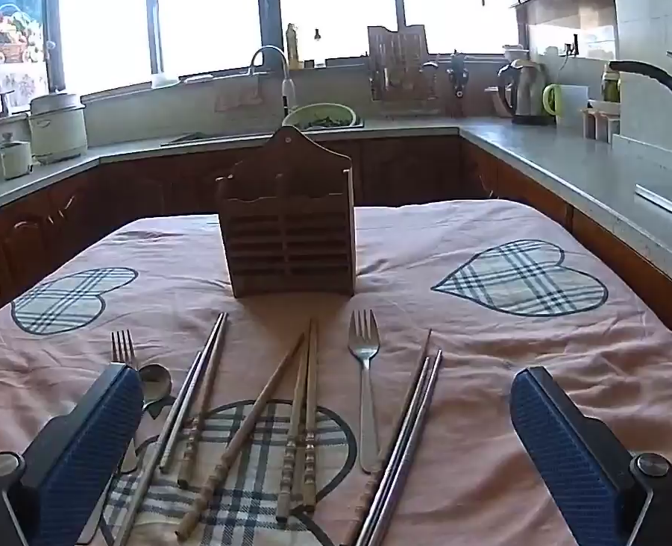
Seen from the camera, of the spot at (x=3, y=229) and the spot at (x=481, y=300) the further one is the spot at (x=3, y=229).
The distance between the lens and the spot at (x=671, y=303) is 0.409 m.
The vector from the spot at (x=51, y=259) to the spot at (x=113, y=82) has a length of 1.355 m.
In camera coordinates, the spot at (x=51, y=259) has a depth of 1.358 m.
